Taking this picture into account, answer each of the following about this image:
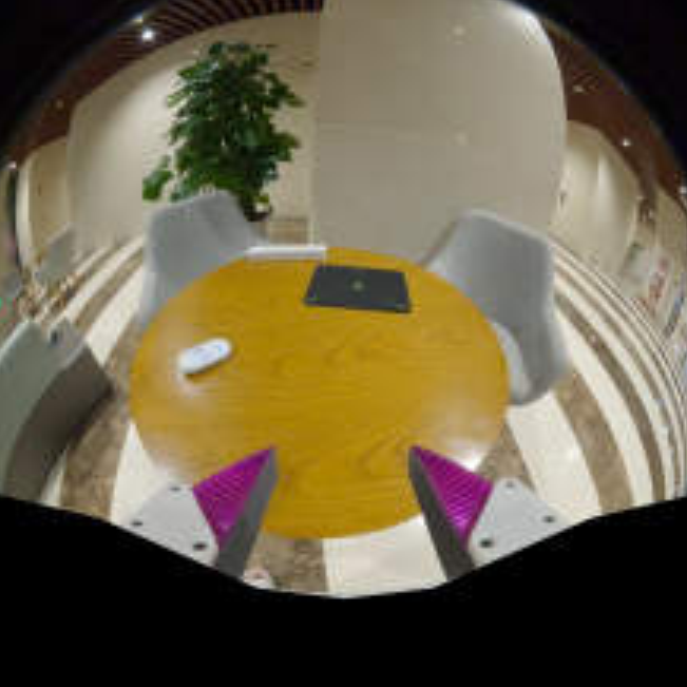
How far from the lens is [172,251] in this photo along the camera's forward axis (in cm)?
107.9

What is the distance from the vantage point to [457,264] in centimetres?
115.8

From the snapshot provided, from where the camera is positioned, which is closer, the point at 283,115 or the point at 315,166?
the point at 315,166

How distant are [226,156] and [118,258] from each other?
8.967 feet

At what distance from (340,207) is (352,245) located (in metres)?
0.204

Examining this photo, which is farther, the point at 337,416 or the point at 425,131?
the point at 425,131

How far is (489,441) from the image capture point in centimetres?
36.9

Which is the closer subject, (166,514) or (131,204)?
(166,514)

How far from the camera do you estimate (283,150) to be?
124.1 centimetres

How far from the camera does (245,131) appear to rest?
1114mm

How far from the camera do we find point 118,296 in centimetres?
202.5

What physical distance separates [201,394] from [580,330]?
3.212 meters

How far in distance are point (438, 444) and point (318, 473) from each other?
177mm

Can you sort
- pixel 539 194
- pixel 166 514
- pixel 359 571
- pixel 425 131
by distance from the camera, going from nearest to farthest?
1. pixel 166 514
2. pixel 359 571
3. pixel 425 131
4. pixel 539 194

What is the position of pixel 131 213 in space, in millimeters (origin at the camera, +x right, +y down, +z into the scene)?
(-3279, -2019, 2915)

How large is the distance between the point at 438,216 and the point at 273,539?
5.249ft

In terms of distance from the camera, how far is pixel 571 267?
354.2 cm

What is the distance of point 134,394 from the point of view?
0.396 meters

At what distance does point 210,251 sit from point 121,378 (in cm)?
102.3

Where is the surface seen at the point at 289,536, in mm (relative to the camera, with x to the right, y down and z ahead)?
(-64, 228, 264)

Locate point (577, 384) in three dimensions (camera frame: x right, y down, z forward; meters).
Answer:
(1.819, 0.312, 1.539)

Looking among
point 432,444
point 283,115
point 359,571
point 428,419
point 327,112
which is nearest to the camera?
point 432,444

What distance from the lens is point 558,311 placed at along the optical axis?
2.286 meters
